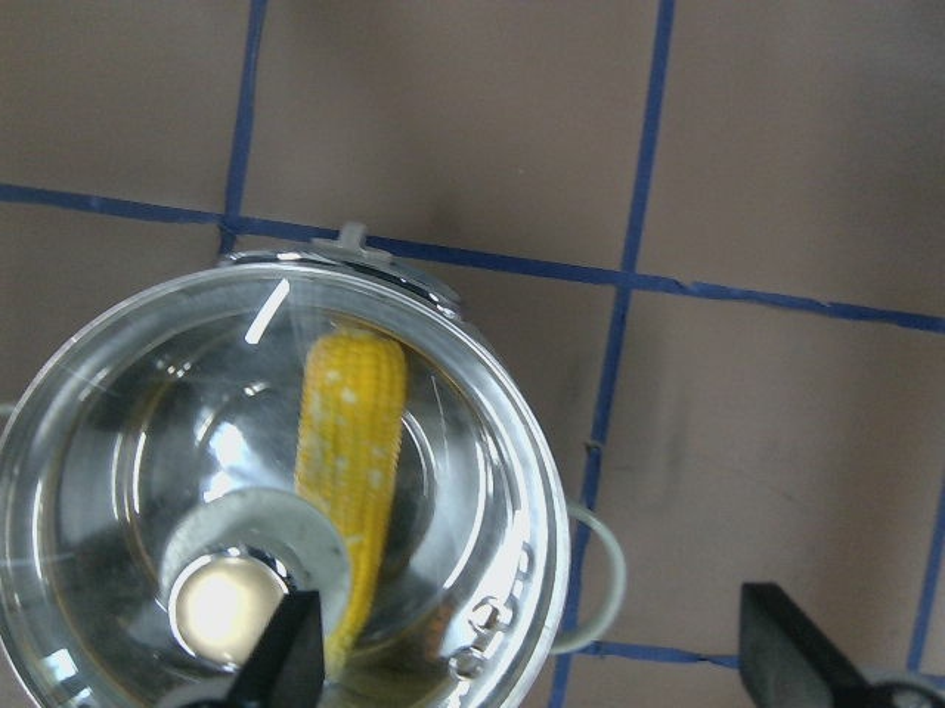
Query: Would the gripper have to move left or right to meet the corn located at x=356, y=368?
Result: The answer is left.
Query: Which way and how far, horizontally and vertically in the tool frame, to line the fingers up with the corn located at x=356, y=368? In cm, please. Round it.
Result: To center the corn located at x=356, y=368 on the tool axis, the gripper moves 7 centimeters left and 3 centimeters up.
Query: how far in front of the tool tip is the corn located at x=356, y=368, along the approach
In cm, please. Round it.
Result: 17 centimeters.
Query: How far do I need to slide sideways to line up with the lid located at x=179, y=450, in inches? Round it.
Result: Roughly 7 inches left for the lid located at x=179, y=450.
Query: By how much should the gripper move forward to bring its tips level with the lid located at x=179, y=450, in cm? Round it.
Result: Something like 21 centimeters.
